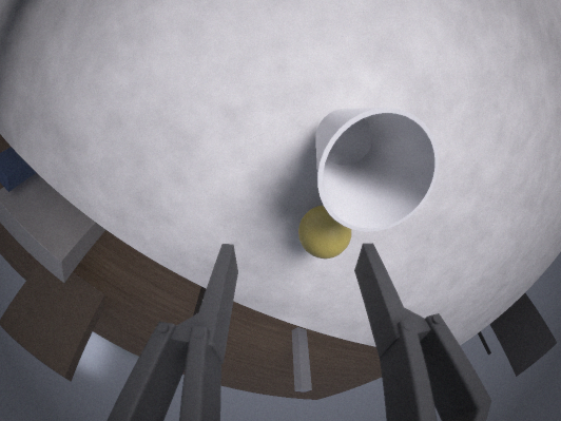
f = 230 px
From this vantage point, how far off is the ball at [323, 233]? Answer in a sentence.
The ball at [323, 233] lies at roughly 0.212 m from the camera.
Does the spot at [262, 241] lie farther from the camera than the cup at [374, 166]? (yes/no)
Yes.
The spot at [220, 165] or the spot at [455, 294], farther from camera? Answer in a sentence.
Comparing the spot at [220, 165] with the spot at [455, 294], the object at greater depth is the spot at [455, 294].
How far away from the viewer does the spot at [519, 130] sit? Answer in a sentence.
In this image, the depth of the spot at [519, 130] is roughly 0.191 m.
